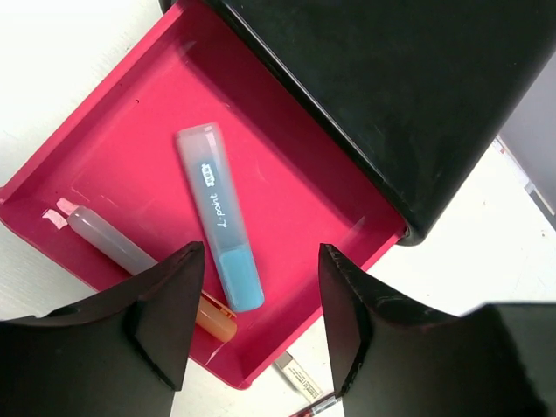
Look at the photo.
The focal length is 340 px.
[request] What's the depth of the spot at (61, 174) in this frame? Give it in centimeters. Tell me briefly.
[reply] From where the picture was taken, the spot at (61, 174) is about 18.0 cm away.
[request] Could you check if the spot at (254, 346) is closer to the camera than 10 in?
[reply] Yep
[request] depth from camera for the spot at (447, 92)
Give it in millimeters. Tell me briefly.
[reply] The depth of the spot at (447, 92) is 187 mm.
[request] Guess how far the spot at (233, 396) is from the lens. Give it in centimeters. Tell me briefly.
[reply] Seen from the camera, the spot at (233, 396) lies at a depth of 34.3 cm.
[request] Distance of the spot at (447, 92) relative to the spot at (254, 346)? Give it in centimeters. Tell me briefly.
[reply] The Euclidean distance from the spot at (254, 346) to the spot at (447, 92) measures 18.8 cm.
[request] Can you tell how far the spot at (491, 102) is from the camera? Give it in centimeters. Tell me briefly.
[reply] The range from the camera to the spot at (491, 102) is 19.9 cm.
